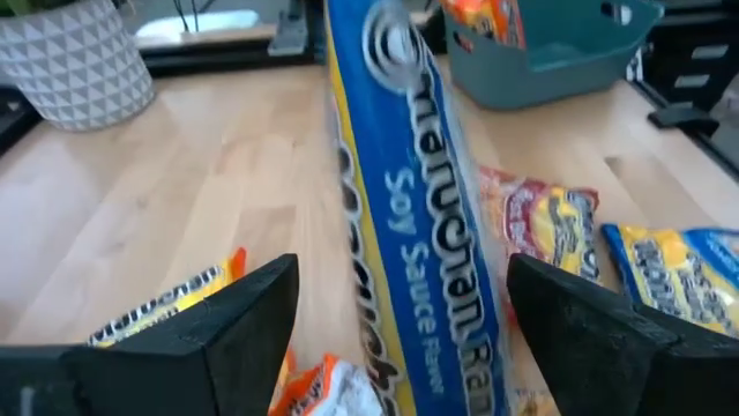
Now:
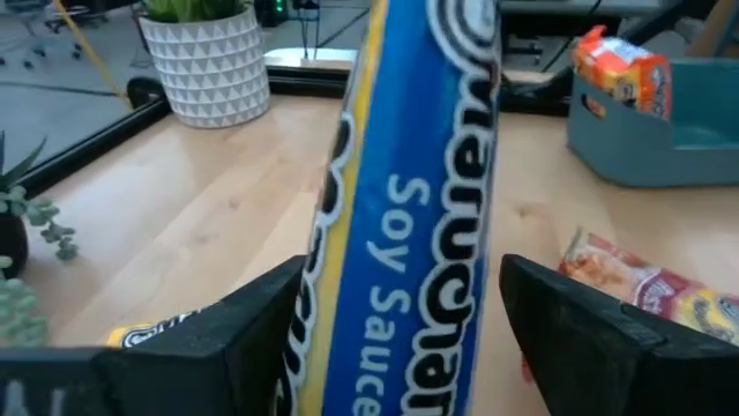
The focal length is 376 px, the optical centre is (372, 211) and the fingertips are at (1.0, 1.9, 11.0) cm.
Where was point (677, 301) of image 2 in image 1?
[535, 203]
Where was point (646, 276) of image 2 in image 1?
[513, 188]
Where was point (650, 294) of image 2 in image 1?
[514, 202]
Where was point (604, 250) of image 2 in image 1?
[486, 175]
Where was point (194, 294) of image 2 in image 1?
[121, 303]
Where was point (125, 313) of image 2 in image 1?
[54, 334]
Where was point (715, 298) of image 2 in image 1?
[564, 193]
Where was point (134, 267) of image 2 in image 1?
[52, 288]
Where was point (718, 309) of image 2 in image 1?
[566, 201]
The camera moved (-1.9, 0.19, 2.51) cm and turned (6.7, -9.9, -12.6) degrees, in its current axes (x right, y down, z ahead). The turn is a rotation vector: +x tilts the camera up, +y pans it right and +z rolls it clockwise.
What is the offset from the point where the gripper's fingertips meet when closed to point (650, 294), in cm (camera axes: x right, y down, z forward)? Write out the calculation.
Match in image 1: (514, 202)
Lens distortion: small
Without the rotation = (514, 202) rotated by (-6.7, 9.9, 12.6) degrees = (589, 289)
Disparity in x = 589 - 650 = -61 px
Pixels from centre = 589 - 372 = 217 px
Depth = (focal length * move right - pixels from centre * move ahead) / disparity = (376 * (-1.9) - 217 * 2.51) / (-61) = (-714.4 - 544.67) / (-61) = -1259.07 / (-61) = 20.6 cm
Right of the camera ~ 15.5 cm
Down from the camera ~ 4.6 cm
From the fingertips = (right, down, depth) - fingertips = (15.5, 4.6, 20.6) - (1.0, 1.9, 11.0) = (14.5, 2.7, 9.6) cm
Would the fingertips close on that exact spot? no
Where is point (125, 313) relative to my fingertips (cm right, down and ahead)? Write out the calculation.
Match in image 1: (54, 334)
Lens distortion: small
Without the rotation = (54, 334) rotated by (-6.7, 9.9, 12.6) degrees = (123, 305)
Disparity in y = 305 - 313 = -8 px, too small to triangulate
Depth ~ 25.3 cm
Right of the camera ~ -16.9 cm
Down from the camera ~ 7.0 cm
From the fingertips = (right, down, depth) - fingertips = (-16.9, 7.0, 25.3) - (1.0, 1.9, 11.0) = (-17.9, 5.1, 14.3) cm
Would the fingertips close on that exact spot? no
